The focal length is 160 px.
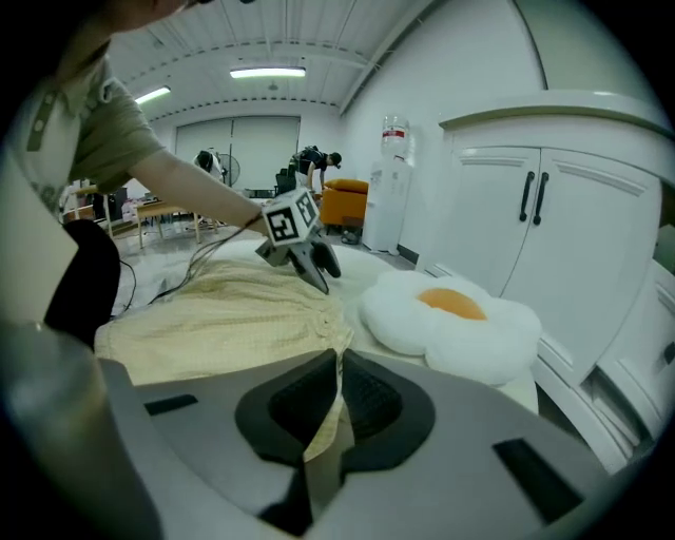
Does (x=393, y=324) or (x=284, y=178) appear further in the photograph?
(x=284, y=178)

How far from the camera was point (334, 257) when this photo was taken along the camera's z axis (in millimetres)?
371

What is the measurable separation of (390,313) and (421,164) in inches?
55.71

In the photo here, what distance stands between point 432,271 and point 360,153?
266.7cm

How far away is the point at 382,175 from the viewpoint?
1205 mm

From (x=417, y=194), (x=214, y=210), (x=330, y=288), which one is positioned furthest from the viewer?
(x=417, y=194)

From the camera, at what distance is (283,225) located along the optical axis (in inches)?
9.64

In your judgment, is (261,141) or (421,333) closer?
(421,333)

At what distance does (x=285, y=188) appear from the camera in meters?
3.14

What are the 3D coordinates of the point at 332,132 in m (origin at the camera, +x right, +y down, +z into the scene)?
(-0.178, -3.283, 3.068)

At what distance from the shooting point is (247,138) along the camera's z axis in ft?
9.09

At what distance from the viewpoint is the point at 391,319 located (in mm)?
215

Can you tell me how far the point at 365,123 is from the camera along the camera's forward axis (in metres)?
2.00

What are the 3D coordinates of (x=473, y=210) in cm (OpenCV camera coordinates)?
(39.0, -17.9, 37.2)

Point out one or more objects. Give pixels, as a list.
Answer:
- shorts (211,326)

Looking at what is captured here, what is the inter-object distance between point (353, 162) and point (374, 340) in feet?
10.38

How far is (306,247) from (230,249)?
0.33 meters

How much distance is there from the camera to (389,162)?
3.809ft
